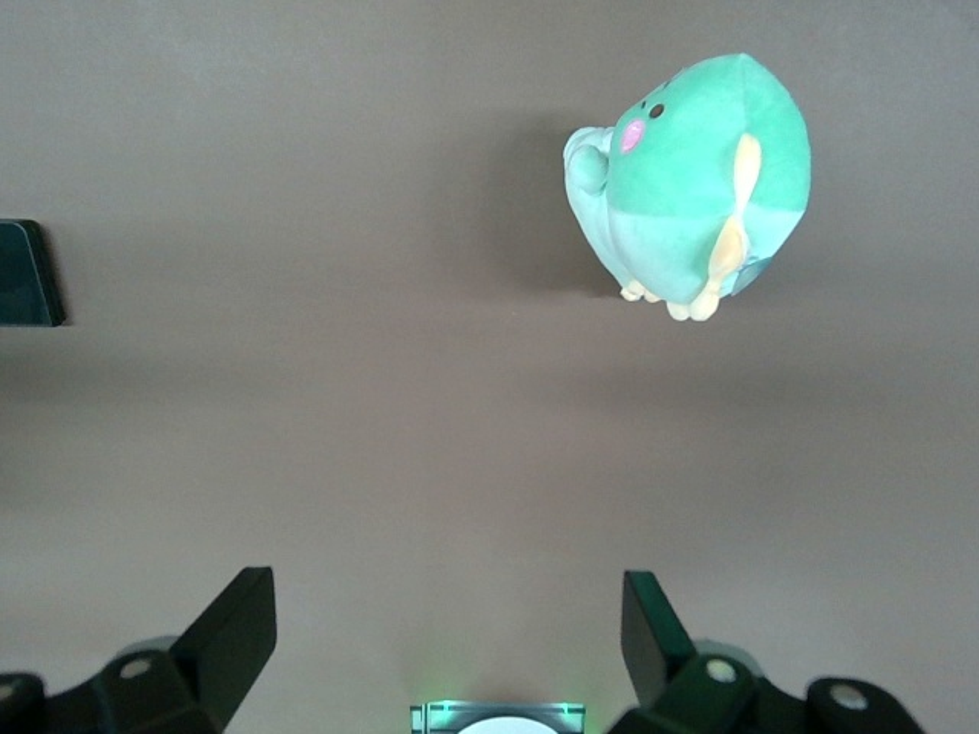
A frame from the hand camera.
1. Distance of the green plush toy from the gripper fingertips? Reply in plain English.
Right now, the green plush toy is 21.9 centimeters from the gripper tips.
